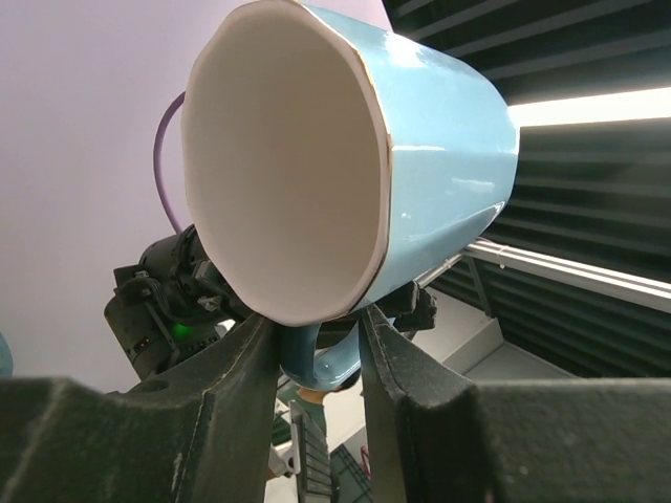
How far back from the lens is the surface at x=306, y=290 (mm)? ~114 mm
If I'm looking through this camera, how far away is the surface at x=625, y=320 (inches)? ~86.4 in
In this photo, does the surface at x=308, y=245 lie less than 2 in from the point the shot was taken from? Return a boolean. False
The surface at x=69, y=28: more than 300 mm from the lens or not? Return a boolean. True
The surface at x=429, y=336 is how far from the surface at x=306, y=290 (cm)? ~333.4 cm
